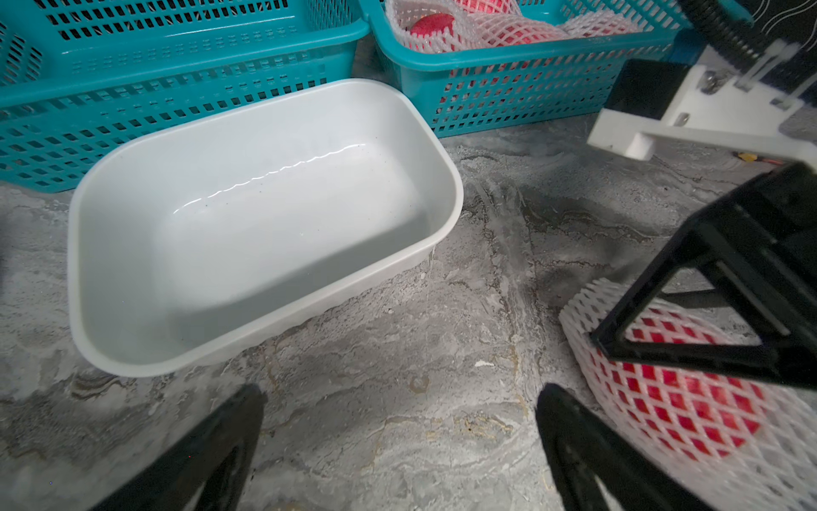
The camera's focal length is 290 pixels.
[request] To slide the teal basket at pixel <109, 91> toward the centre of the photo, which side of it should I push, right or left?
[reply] left
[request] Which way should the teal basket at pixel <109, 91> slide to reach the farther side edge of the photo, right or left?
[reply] right
